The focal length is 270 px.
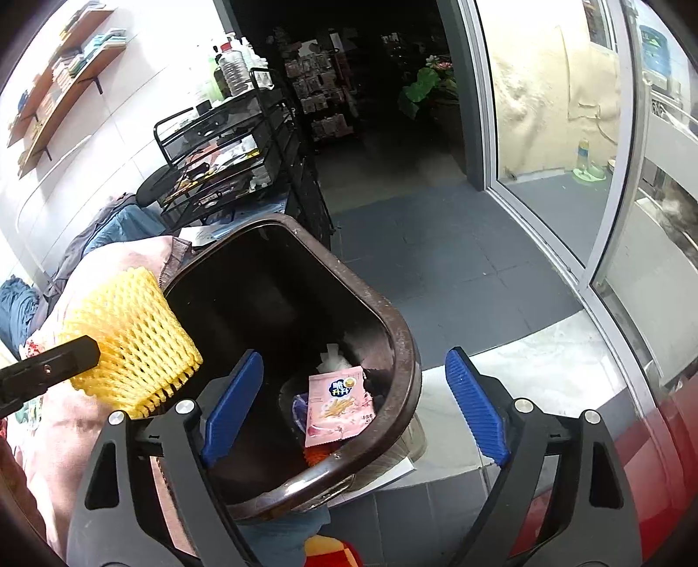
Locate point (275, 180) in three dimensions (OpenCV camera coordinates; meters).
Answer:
(-0.185, -0.239, 0.583)

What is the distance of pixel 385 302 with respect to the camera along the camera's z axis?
175 mm

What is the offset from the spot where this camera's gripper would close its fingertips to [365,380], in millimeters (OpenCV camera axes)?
(15, 104, 234)

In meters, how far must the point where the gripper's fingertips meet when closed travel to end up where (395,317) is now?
0.046

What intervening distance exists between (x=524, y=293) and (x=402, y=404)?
0.927m

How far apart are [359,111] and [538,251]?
290.3 centimetres

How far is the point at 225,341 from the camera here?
35.2cm

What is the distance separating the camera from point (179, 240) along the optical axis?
458 mm

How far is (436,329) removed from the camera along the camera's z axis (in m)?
0.863

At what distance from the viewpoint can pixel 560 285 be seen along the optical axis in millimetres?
798

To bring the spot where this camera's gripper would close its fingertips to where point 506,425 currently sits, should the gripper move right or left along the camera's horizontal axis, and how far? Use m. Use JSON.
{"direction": "right", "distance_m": 0.045}

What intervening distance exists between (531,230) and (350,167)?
5.021ft

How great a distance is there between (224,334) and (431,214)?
1208 mm

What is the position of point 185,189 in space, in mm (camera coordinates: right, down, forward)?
(-419, -230, 545)

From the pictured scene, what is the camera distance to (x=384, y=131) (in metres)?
2.639

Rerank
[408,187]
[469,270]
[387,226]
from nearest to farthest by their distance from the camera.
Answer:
1. [469,270]
2. [387,226]
3. [408,187]

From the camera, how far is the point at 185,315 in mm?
295

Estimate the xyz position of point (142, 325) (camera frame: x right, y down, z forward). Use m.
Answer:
(-0.124, 0.026, 0.120)

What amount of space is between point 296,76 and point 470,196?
2.357 metres

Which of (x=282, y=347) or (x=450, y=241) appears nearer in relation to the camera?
(x=282, y=347)

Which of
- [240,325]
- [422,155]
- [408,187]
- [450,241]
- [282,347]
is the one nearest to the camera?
[240,325]

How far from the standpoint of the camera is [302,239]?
25.4 centimetres

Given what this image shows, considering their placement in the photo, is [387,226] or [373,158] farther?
[373,158]

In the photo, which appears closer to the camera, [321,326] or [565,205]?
[321,326]

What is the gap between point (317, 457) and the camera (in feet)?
1.113

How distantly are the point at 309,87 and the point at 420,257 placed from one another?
250.8 centimetres

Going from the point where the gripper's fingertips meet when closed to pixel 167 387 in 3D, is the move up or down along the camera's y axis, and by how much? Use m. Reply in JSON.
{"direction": "down", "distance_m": 0.020}
